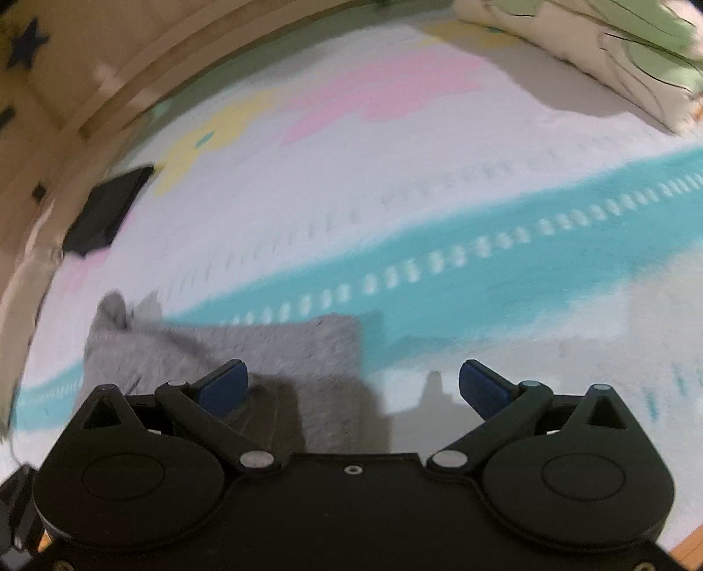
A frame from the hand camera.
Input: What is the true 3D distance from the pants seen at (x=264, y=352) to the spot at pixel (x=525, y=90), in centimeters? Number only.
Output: 37.7
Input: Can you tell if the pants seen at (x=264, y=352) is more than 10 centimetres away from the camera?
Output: yes
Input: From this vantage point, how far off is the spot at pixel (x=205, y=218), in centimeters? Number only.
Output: 36.6
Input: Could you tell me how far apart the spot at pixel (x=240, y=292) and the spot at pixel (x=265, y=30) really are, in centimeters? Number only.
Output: 100.0
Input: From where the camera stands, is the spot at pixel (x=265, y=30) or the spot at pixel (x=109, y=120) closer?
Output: spot at pixel (x=265, y=30)
